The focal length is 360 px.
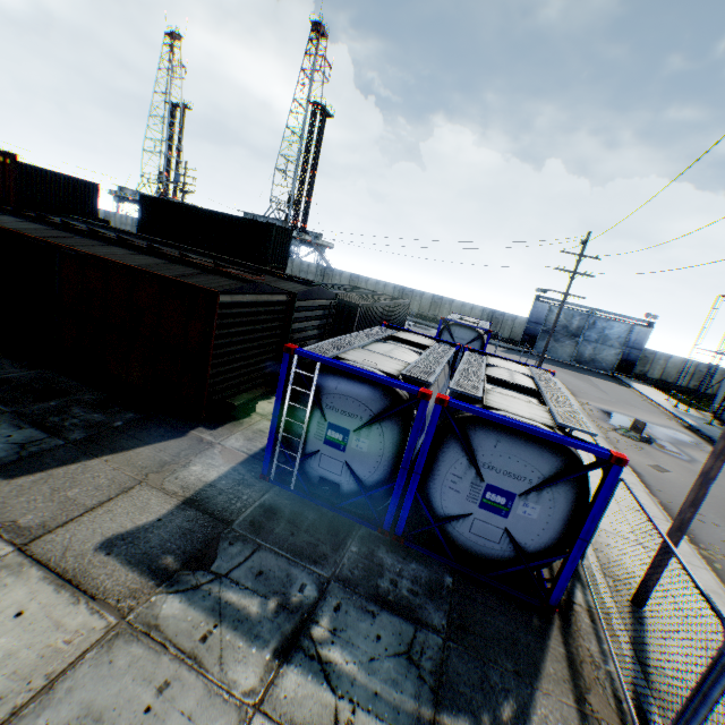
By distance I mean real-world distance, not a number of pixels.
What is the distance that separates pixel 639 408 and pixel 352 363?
2717 centimetres

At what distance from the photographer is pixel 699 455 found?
704 inches

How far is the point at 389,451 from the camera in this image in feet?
22.5

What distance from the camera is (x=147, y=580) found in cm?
508

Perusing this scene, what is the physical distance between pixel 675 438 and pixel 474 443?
2067 centimetres

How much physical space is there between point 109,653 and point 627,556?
9.86 meters

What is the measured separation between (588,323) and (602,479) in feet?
130

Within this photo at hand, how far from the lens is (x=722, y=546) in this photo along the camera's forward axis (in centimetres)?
1006

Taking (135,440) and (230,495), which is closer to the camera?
(230,495)

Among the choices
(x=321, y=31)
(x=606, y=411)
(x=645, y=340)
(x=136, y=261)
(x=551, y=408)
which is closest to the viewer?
(x=551, y=408)

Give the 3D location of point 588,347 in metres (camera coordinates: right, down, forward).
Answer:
(24.53, -1.66, 39.34)

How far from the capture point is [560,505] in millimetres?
5984

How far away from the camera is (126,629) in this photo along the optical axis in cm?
443

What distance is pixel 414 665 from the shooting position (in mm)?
4824

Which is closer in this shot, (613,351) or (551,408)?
(551,408)

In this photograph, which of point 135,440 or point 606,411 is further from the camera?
point 606,411

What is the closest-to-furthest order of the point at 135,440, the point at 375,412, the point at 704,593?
the point at 704,593 < the point at 375,412 < the point at 135,440

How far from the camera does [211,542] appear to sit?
5.95 m

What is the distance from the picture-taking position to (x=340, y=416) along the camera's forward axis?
6.93 meters

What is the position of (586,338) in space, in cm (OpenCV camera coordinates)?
(2426, -264, 3931)

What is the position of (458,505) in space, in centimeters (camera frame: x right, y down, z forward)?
(171, 256, 647)

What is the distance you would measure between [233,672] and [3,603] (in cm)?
292

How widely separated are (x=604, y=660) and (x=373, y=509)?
418 centimetres
